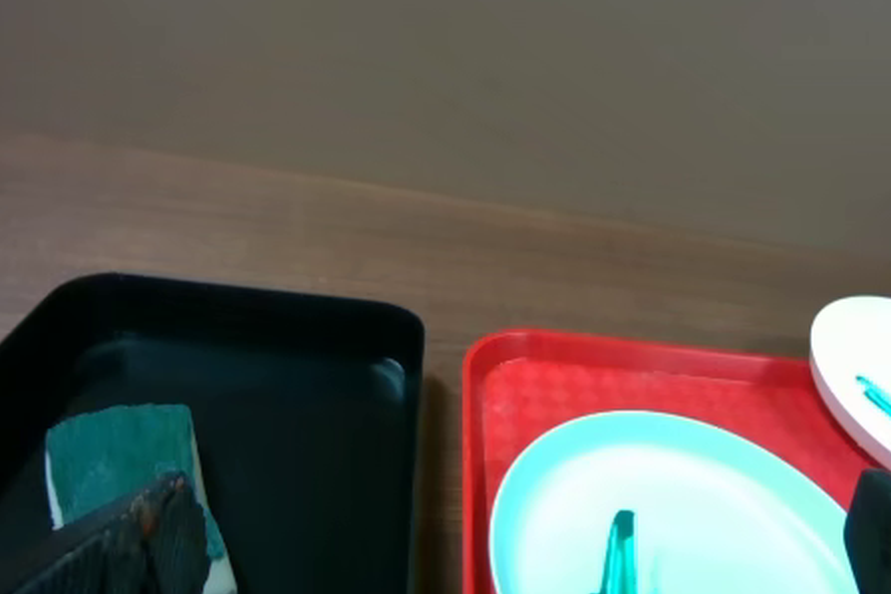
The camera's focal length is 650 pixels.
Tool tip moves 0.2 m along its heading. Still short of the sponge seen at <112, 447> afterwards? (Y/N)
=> N.
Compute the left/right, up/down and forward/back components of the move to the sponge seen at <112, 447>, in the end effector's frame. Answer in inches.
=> left by 6, then down by 4, then forward by 5
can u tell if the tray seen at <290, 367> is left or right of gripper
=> left
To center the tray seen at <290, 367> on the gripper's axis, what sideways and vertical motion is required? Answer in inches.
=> left by 5, then down by 5
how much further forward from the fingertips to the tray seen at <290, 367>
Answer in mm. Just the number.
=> 230
